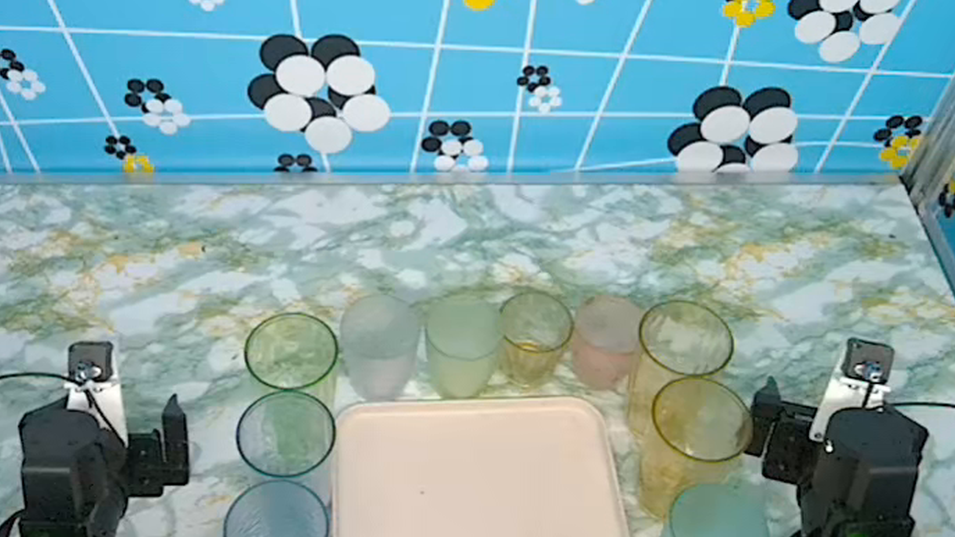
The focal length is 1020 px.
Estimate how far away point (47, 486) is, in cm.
71.9
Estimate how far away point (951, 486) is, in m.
0.970
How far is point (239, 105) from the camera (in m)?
1.191
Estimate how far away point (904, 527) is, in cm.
73.4
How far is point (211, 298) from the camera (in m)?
1.121
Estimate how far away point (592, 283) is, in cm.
112.7
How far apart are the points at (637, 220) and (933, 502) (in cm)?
42.2
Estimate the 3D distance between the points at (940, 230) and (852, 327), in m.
0.263
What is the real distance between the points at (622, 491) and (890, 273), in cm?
44.6
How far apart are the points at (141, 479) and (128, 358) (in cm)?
22.8
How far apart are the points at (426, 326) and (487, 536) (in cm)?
20.1
